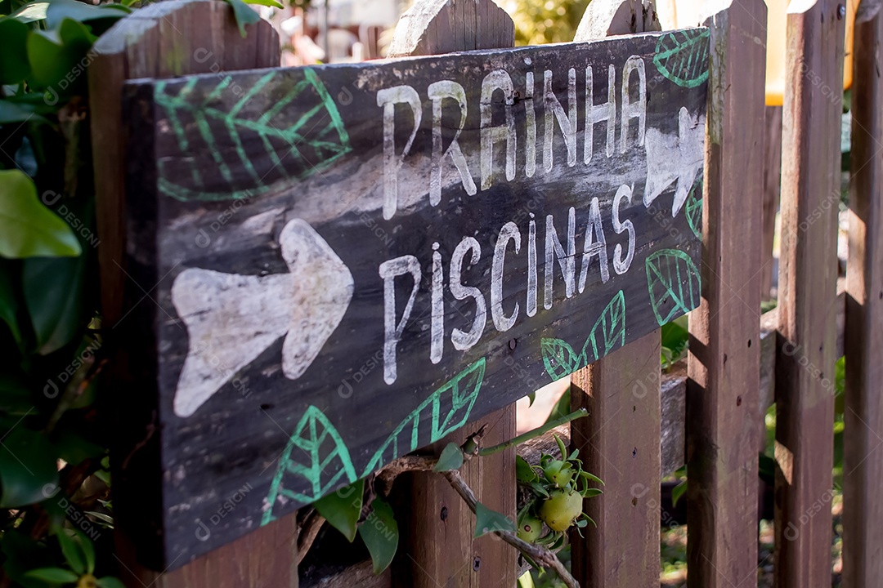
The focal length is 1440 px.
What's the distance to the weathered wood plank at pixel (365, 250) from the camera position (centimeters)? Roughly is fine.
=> Approx. 127 centimeters.
